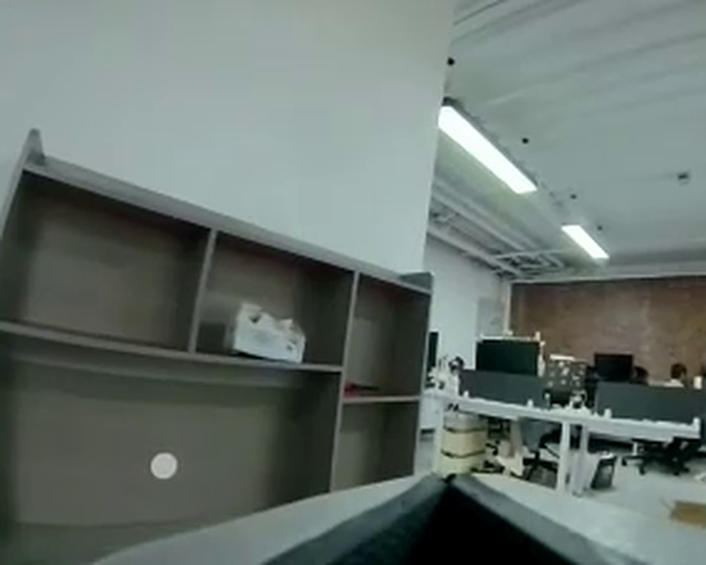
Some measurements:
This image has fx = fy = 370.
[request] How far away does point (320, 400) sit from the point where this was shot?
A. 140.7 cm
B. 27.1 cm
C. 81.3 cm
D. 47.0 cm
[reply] C
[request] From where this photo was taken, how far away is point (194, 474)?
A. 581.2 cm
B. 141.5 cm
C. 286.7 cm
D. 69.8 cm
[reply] D
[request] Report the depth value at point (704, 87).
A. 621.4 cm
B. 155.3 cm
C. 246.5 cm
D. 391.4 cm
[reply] B
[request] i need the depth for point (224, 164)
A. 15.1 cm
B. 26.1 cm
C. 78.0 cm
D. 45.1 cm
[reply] C
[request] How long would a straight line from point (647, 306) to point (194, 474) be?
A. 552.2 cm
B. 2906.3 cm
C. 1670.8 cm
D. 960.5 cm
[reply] A
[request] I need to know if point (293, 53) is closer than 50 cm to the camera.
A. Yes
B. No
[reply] B
